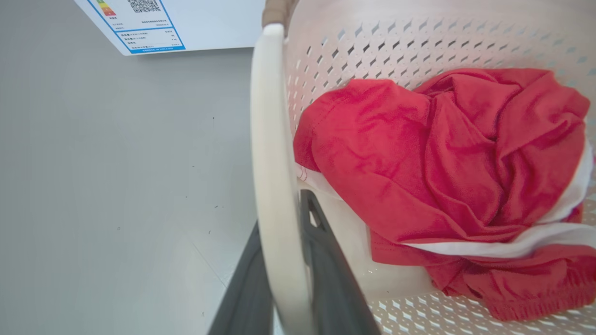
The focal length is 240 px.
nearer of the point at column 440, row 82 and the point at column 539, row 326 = The point at column 539, row 326
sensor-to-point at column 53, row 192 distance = 200 mm
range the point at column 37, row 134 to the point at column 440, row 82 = 370 mm
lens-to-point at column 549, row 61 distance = 196 mm
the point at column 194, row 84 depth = 237 mm
